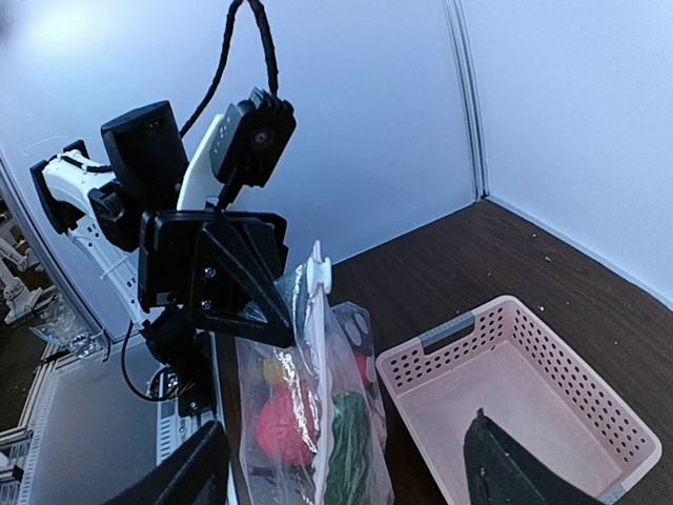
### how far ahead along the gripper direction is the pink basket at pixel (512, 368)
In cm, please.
27.3 centimeters

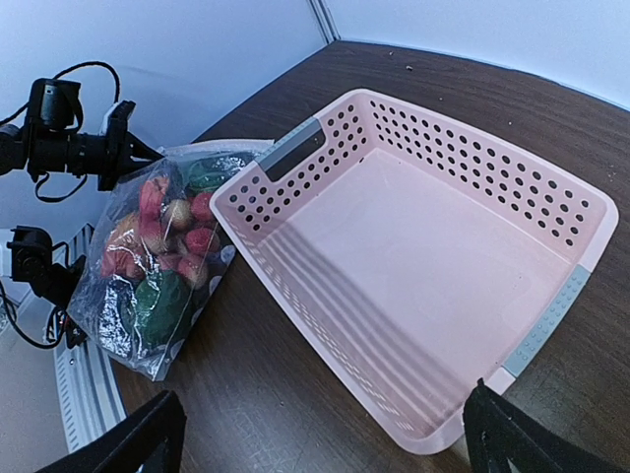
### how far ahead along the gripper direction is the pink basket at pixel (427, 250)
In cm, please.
20.2 centimeters

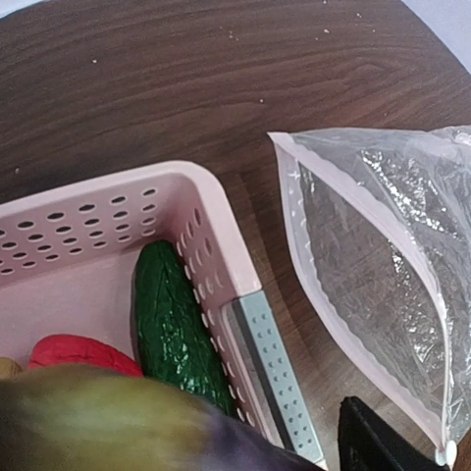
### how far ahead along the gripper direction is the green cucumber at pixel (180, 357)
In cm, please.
6.0 centimeters

